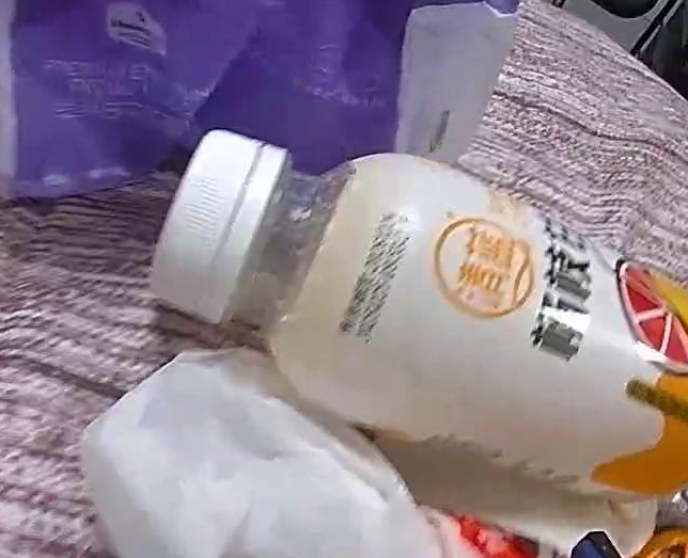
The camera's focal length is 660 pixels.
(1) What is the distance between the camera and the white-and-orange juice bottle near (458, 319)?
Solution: Roughly 12.1 cm from the viewpoint.
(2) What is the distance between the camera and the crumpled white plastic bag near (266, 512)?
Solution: Roughly 10.0 cm from the viewpoint.
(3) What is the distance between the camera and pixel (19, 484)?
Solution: Roughly 11.3 cm from the viewpoint.
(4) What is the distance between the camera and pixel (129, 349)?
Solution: Roughly 14.4 cm from the viewpoint.
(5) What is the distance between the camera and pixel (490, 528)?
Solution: Roughly 12.3 cm from the viewpoint.
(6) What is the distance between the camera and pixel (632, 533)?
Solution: Roughly 15.5 cm from the viewpoint.
